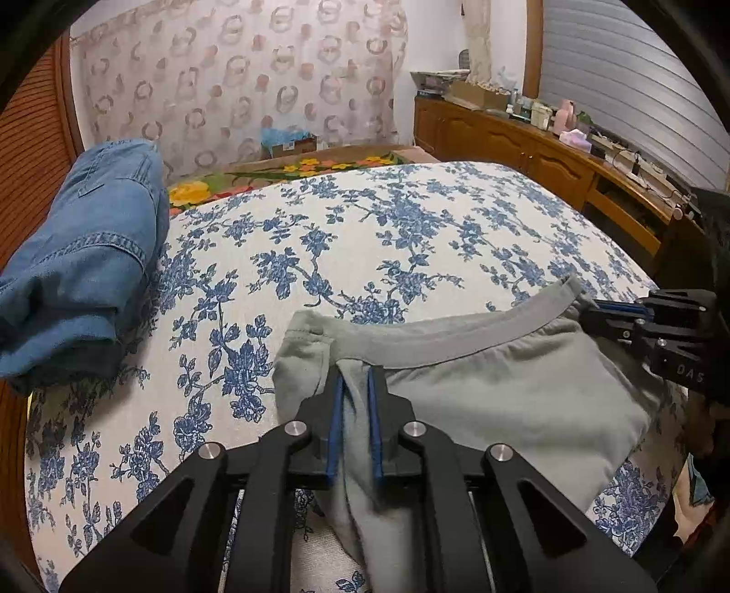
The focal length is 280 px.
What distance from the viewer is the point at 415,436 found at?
7.4cm

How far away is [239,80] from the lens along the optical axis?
1.250 metres

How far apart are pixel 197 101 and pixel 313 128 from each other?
33.45 inches

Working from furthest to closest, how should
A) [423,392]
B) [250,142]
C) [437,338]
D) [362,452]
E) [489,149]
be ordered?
[250,142], [489,149], [437,338], [423,392], [362,452]

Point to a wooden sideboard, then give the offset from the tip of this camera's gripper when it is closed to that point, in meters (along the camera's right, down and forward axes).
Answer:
[548,155], offset (0.951, -0.793, 0.885)

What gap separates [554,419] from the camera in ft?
0.390

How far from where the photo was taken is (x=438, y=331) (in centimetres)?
16.2

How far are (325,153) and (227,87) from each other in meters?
0.922

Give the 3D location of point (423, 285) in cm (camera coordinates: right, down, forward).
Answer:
(4.7, -1.6, 19.8)

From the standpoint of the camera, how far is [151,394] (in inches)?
5.39

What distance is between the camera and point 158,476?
0.103 m

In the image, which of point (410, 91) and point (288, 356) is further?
point (410, 91)

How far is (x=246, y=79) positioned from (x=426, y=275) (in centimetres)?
194.6

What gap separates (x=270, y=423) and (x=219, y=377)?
0.143ft

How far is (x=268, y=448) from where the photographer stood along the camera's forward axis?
68mm

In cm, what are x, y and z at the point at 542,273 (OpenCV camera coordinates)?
(16.3, -3.0, 20.9)

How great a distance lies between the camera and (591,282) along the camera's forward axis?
0.667ft

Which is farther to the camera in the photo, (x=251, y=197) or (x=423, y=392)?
(x=251, y=197)
